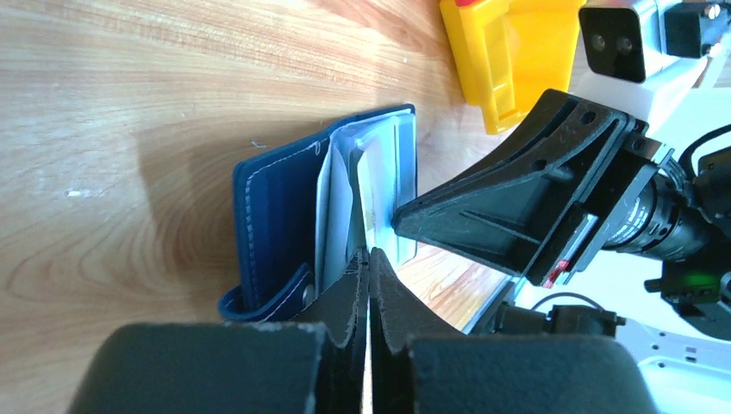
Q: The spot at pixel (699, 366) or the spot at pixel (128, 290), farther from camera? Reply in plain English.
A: Of the spot at pixel (699, 366) and the spot at pixel (128, 290), the one sitting further away is the spot at pixel (699, 366).
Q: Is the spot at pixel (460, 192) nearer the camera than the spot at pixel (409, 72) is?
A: Yes.
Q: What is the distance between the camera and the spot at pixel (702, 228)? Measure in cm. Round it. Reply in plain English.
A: The spot at pixel (702, 228) has a depth from the camera of 23 centimetres.
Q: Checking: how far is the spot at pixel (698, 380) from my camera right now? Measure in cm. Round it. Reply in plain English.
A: The distance from the camera to the spot at pixel (698, 380) is 37 centimetres.
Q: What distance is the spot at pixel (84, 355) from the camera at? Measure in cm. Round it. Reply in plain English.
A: The camera's distance to the spot at pixel (84, 355) comes out to 10 centimetres.
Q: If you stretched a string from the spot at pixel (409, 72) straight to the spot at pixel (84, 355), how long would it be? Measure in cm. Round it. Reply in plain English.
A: Taking depth into account, the spot at pixel (409, 72) and the spot at pixel (84, 355) are 21 centimetres apart.
